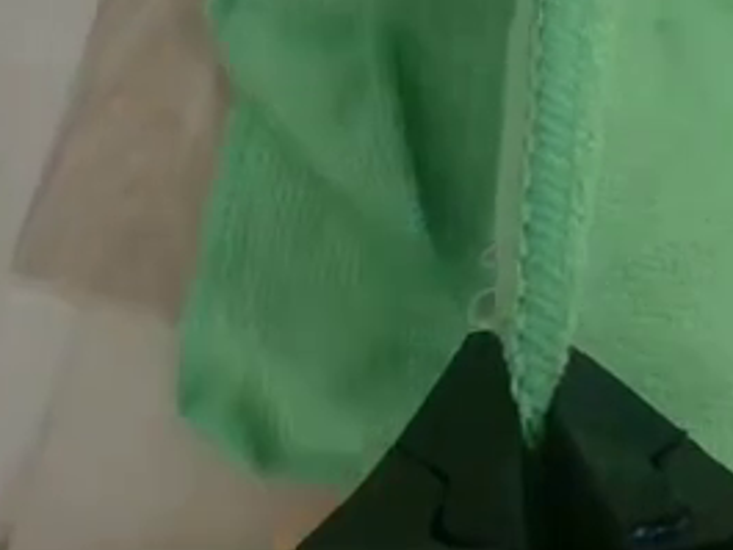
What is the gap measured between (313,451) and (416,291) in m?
0.036

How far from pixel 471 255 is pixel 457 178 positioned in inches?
0.61

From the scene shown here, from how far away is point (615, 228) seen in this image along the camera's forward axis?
0.171m

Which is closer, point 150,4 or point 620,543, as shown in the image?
point 620,543

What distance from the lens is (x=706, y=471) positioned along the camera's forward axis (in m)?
0.069

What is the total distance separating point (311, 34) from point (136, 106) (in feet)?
0.120

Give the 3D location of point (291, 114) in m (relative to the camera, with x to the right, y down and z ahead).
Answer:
(-0.014, -0.031, 0.174)

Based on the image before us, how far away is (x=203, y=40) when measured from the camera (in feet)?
0.575

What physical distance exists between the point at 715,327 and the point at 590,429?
0.110 metres

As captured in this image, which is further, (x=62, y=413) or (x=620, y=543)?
(x=62, y=413)

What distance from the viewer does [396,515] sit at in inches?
2.53

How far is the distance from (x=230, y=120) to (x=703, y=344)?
0.103m

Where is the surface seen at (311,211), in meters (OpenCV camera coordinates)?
(-0.010, -0.013, 0.173)

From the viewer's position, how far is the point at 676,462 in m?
0.071

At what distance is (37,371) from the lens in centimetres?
16.7

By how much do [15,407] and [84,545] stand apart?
2.8 centimetres

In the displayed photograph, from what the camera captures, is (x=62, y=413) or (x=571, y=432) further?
(x=62, y=413)

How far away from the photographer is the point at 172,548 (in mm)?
170

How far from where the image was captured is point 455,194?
17.3 cm

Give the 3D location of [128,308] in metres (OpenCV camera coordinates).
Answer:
(-0.044, 0.006, 0.171)

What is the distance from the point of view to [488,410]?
82 mm
